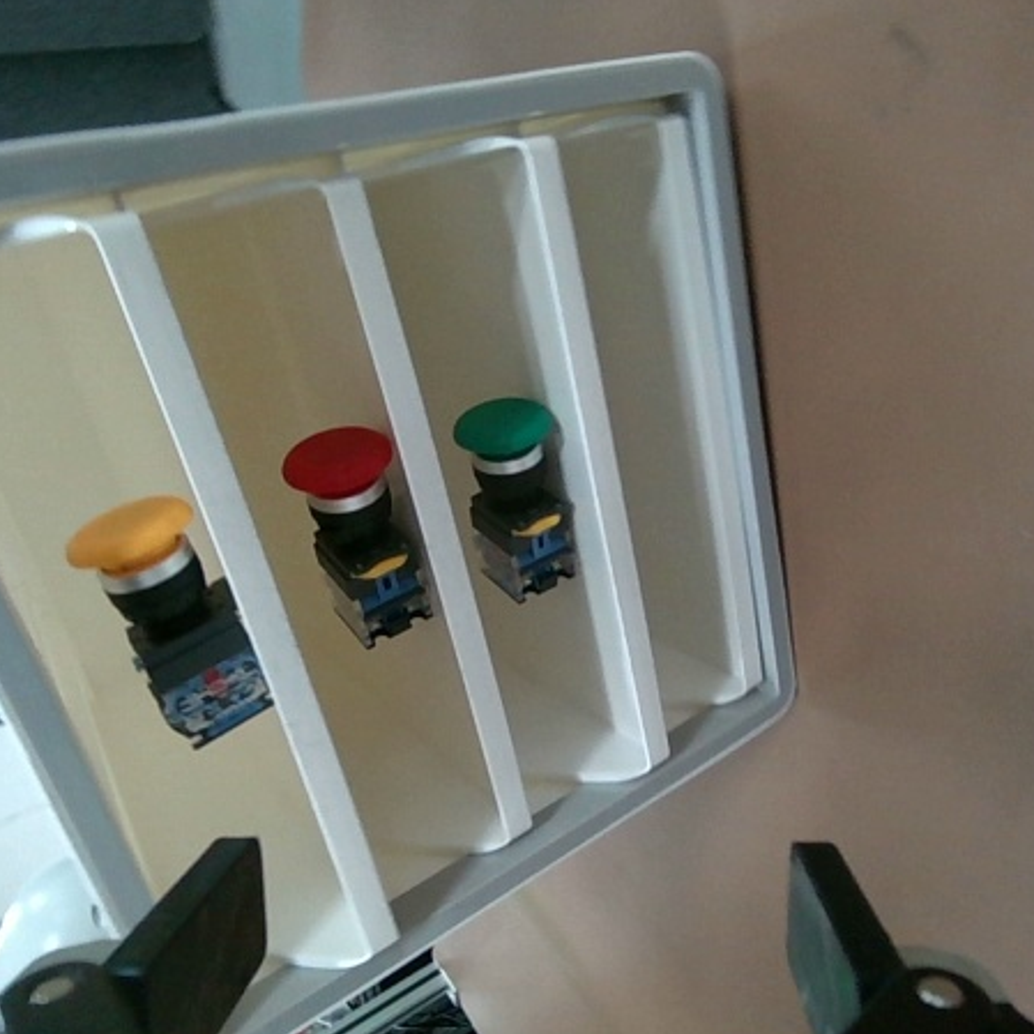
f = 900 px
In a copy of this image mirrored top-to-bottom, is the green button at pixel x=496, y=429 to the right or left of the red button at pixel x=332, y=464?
right
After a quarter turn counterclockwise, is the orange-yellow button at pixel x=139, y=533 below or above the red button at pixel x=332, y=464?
below
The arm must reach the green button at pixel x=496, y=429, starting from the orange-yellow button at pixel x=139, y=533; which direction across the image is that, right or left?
right
